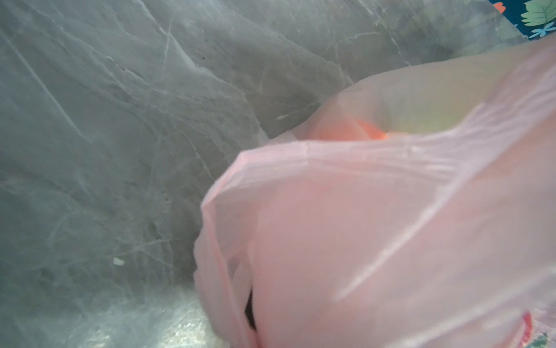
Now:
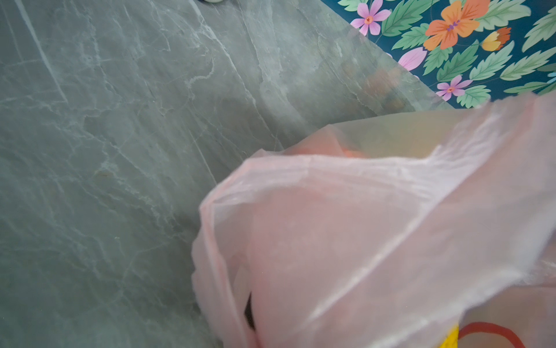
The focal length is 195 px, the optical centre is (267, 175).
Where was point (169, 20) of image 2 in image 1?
out of view
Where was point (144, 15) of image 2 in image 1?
out of view
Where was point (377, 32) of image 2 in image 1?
out of view
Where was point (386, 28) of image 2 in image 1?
out of view
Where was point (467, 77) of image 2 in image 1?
out of view
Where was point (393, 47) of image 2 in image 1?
out of view
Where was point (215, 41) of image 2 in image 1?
out of view
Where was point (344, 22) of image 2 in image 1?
out of view
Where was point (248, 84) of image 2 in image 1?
out of view
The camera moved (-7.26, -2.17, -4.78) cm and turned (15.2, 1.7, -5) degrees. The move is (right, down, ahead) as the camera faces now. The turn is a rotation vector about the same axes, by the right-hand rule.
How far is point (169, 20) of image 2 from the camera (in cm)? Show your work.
In image 1: out of view, so can't triangulate
Estimated depth ≈ 18.1 cm
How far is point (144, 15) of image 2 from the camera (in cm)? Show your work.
In image 1: out of view, so can't triangulate
Estimated depth ≈ 17.2 cm
